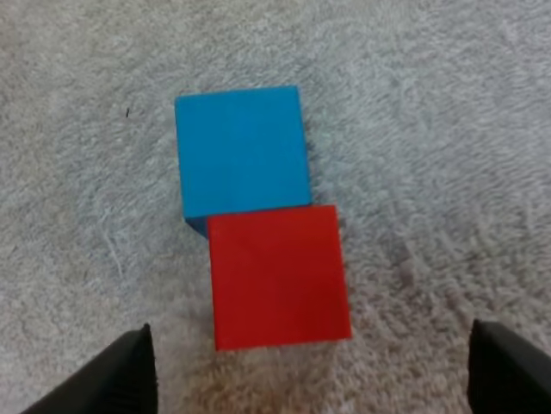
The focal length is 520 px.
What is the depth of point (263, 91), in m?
0.17
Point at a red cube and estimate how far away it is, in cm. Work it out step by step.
Pixel: (280, 286)
Edge pixels: (271, 210), (283, 343)
Span in pixels = sqrt((283 - 271)**2 + (343 - 210)**2) = 134 px
Physical span ~ 3.8 cm
Distance = focal length * physical span / span in pixels = 520 * 3.8 / 134 = 14.7 cm
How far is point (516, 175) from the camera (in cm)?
19.9
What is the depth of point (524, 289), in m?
0.19
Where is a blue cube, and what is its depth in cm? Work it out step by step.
Pixel: (242, 146)
Edge pixels: (180, 166), (306, 153)
Span in pixels = sqrt((306 - 180)**2 + (166 - 153)**2) = 127 px
Physical span ~ 3.9 cm
Distance = focal length * physical span / span in pixels = 520 * 3.9 / 127 = 16.0 cm
